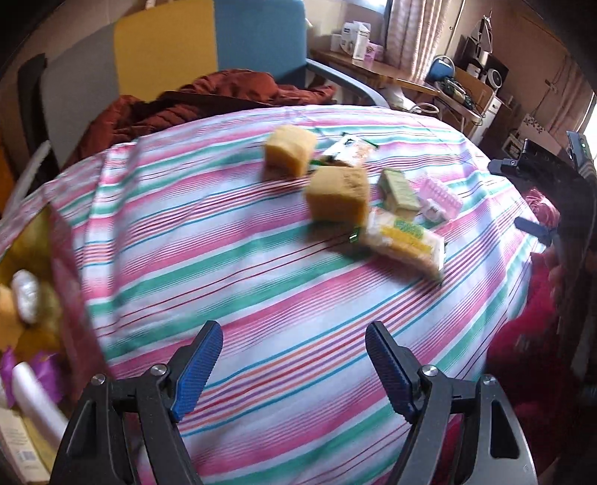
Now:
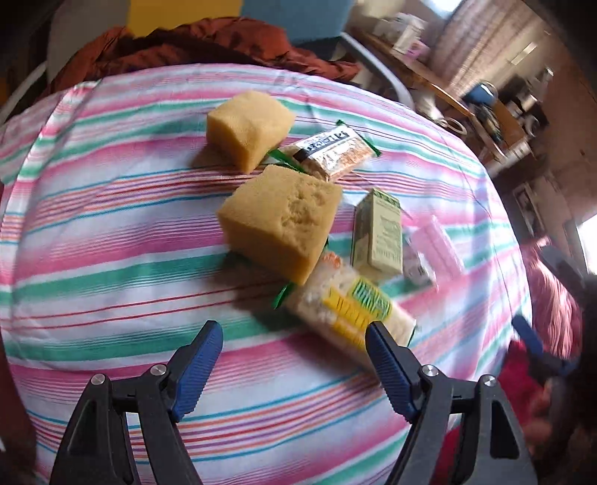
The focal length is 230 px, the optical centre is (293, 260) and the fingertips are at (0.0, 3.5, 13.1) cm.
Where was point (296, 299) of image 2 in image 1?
[364, 236]
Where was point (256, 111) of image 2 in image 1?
[295, 137]
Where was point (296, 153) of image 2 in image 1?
[327, 159]
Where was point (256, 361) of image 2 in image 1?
[351, 282]
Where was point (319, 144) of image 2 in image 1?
[337, 150]
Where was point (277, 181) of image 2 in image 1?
[331, 173]
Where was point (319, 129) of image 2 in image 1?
[331, 141]
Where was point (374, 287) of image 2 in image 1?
[407, 221]
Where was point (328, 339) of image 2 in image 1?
[392, 257]
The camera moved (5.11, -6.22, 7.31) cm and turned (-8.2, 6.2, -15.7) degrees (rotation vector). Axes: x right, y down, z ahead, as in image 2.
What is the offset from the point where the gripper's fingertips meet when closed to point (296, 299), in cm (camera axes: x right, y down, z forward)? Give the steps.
Same point in image 1: (364, 236)
Lens distortion: small
Without the rotation = (364, 236) rotated by (8.2, -6.2, 15.7) degrees = (347, 220)
Shift in y = 220 - 299 = -79 px
Pixels from centre = 220 - 260 = -40 px
Depth = (focal length × move down - pixels from centre × move ahead) / shift = (230 × (-6.22) - (-40) × 7.31) / (-79) = (-1430.6 - (-292.4)) / (-79) = -1138.2 / (-79) = 14.4 cm
Right of the camera = (x - centre x) × depth / focal length = (296 - 293) × 14.4 / 230 = 0.2 cm
Down from the camera = (y - centre y) × depth / focal length = (299 - 260) × 14.4 / 230 = 2.4 cm
Offset = (right, down, depth) - fingertips = (0.2, 2.4, 14.4) - (0.0, 3.5, 13.1) = (0.2, -1.1, 1.3) cm
Between the fingers? no
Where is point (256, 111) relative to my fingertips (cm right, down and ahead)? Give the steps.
Same point in image 1: (295, 137)
Lens distortion: too large to triangulate
Depth ≈ 16.1 cm
Right of the camera ≈ -3.1 cm
Down from the camera ≈ -12.4 cm
Offset = (right, down, depth) - fingertips = (-3.1, -12.4, 16.1) - (0.0, 3.5, 13.1) = (-3.1, -15.9, 3.0) cm
Between the fingers? no
